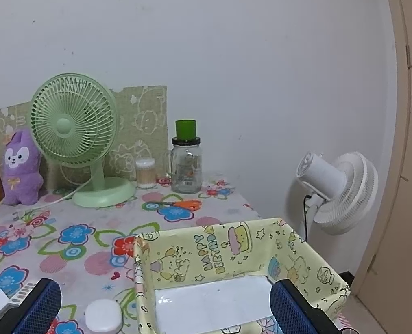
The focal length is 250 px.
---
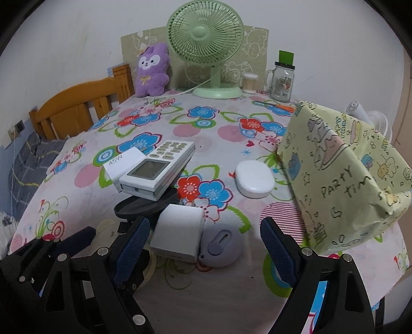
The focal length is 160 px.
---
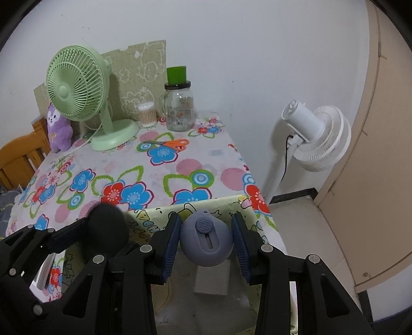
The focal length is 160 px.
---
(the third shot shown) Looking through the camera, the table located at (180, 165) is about 34.3 cm away.
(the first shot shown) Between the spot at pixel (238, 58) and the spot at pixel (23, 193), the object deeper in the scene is the spot at pixel (238, 58).
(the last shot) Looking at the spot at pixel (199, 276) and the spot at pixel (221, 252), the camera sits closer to the spot at pixel (221, 252).
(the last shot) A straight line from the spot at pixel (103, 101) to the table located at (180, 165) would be 25.4 cm long.
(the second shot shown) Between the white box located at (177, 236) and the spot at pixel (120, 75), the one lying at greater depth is the spot at pixel (120, 75).
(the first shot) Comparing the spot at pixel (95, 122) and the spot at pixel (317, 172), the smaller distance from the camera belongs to the spot at pixel (95, 122).
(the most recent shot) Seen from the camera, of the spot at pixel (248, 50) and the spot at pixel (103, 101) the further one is the spot at pixel (248, 50).
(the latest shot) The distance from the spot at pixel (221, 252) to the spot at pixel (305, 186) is 123.3 cm.
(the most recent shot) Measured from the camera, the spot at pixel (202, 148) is 39.2 cm away.
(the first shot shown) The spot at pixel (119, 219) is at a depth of 50.3 cm.
